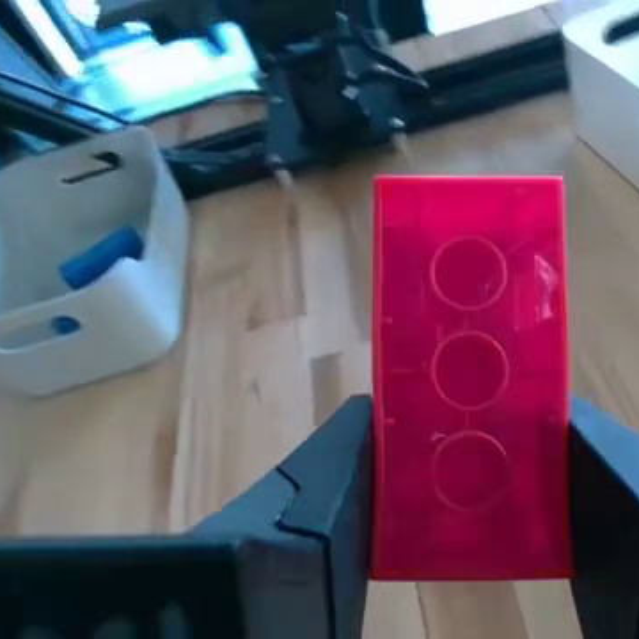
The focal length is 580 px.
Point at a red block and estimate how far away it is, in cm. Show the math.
Pixel: (467, 357)
Edge pixels: (472, 178), (472, 579)
Span in the image = 579 - 178 = 401 px
Real span ≈ 6.3 cm
Depth = focal length × real span / span in the image = 580 × 6.3 / 401 = 9.1 cm
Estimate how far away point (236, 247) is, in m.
0.464
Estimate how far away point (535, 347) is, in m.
0.090
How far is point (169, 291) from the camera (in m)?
0.409
